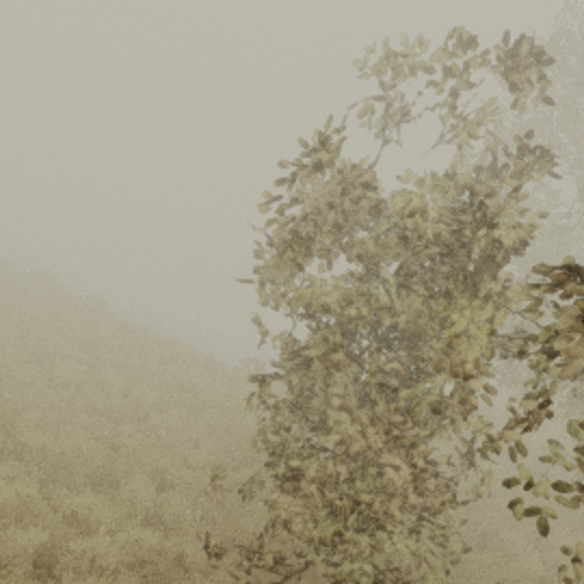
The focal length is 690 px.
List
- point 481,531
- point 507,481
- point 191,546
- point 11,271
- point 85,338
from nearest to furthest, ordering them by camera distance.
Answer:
point 507,481
point 191,546
point 481,531
point 85,338
point 11,271

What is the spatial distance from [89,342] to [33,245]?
51.9 ft

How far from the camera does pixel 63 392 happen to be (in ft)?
40.9

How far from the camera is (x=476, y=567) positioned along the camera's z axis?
29.9 feet

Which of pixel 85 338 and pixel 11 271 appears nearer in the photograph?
pixel 85 338

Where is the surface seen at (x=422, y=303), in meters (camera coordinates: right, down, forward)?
(1.07, 0.15, 5.90)

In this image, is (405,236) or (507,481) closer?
(507,481)

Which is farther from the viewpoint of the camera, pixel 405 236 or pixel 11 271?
pixel 11 271

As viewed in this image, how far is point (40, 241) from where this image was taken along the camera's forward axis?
3212 cm

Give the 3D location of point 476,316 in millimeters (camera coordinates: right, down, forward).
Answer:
(1024, 174, 3998)

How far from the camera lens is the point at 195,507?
9353 mm

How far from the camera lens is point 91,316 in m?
18.9

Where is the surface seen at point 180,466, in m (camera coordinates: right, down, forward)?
(-1.74, 2.72, 10.38)

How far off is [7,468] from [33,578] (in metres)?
2.09

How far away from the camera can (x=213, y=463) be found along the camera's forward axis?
10.5 meters

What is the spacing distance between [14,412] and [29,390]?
1.63 metres

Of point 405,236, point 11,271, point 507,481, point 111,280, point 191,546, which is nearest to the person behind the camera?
point 507,481

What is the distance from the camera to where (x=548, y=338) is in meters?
3.78

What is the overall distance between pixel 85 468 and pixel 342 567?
4.67 meters

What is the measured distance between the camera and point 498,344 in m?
6.60
